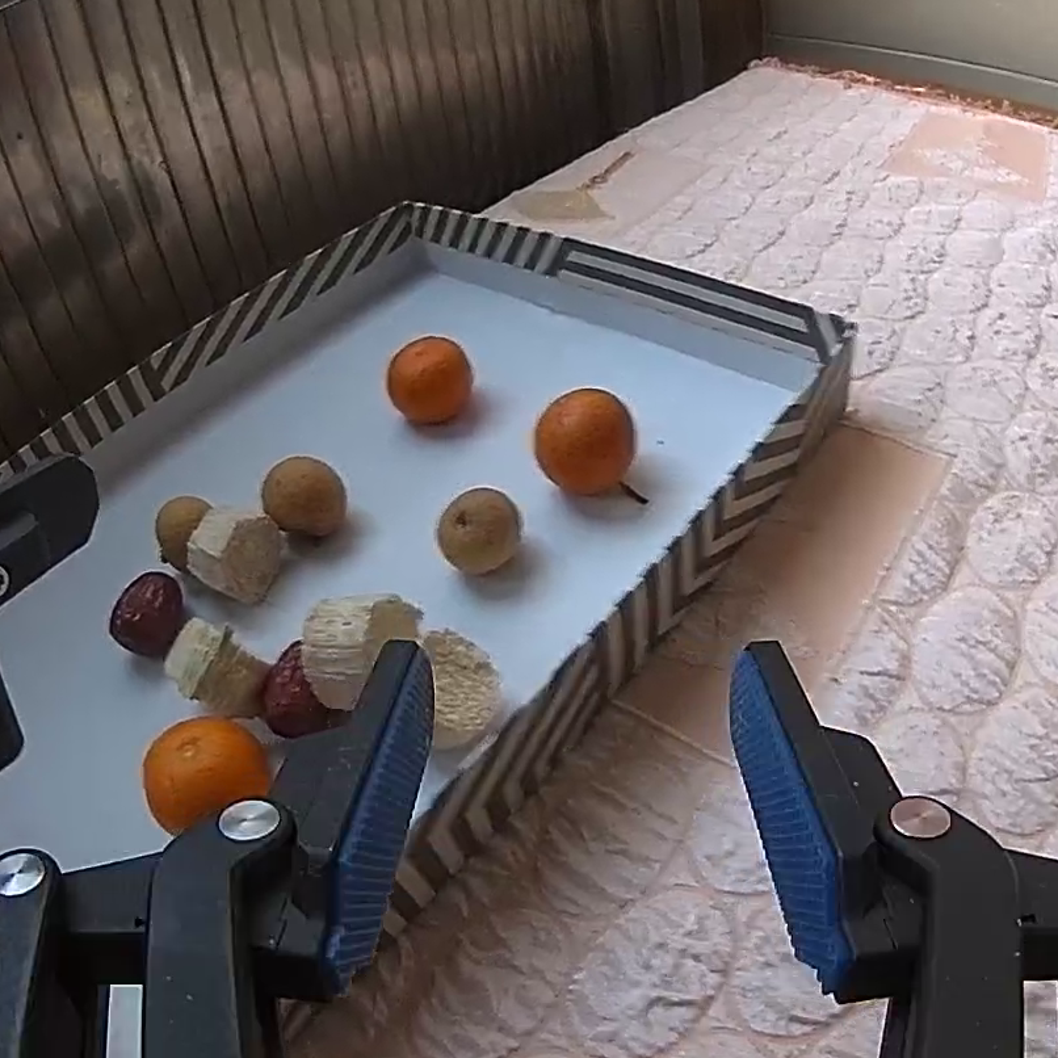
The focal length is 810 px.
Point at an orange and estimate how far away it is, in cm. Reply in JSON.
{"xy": [201, 768], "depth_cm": 16.5}
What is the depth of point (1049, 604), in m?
0.203
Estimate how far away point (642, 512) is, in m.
0.249
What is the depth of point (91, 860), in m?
0.173
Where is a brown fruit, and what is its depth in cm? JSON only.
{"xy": [478, 525], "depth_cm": 22.4}
